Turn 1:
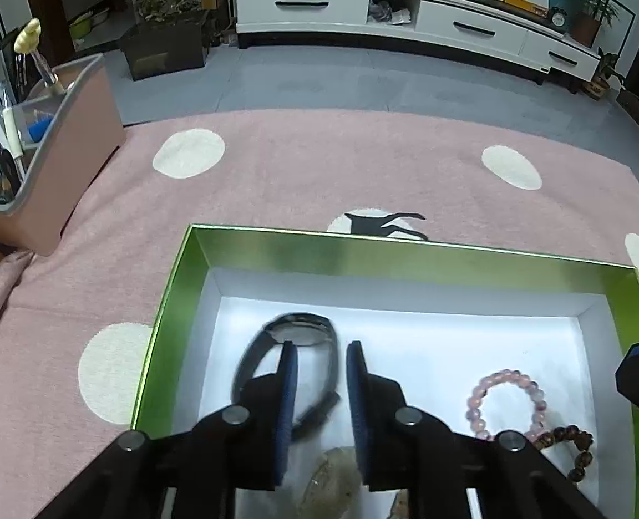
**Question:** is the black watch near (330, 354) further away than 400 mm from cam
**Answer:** no

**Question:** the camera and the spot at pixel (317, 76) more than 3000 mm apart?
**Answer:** no

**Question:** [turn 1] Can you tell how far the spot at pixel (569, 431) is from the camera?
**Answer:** approx. 158 mm

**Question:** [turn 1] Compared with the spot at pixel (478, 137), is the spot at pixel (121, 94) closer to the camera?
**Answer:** no

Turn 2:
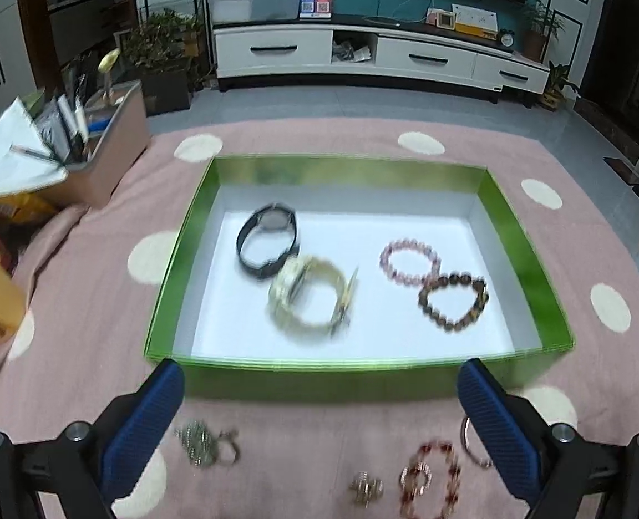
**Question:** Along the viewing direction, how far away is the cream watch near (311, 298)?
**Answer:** approx. 288 mm

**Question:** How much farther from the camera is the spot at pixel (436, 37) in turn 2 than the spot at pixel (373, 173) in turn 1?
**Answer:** 1194 mm

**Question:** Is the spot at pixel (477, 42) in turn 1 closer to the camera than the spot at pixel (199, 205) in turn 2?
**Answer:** no

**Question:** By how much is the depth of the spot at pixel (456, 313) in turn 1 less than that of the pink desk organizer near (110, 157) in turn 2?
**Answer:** 152 mm

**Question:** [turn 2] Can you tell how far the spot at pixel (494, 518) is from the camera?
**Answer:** approx. 165 mm

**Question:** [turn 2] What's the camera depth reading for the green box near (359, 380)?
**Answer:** approx. 186 mm

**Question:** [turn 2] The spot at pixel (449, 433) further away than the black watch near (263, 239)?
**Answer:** no

